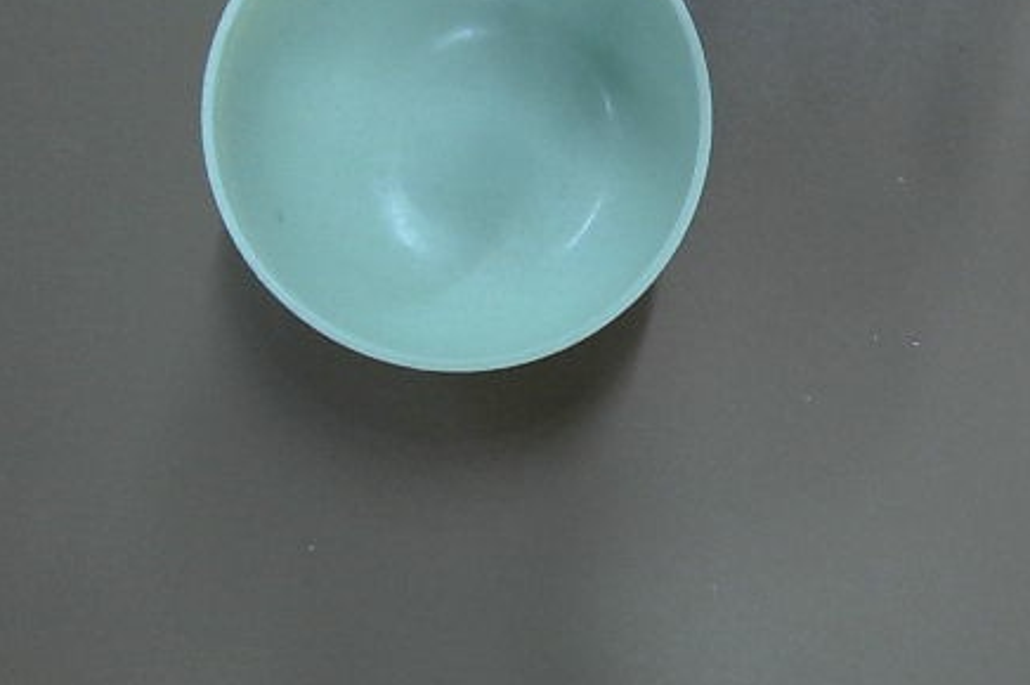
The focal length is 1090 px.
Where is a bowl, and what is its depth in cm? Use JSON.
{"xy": [457, 98], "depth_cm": 34.1}
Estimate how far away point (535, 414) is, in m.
0.346
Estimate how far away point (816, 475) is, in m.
0.348
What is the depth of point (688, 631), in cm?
34.6
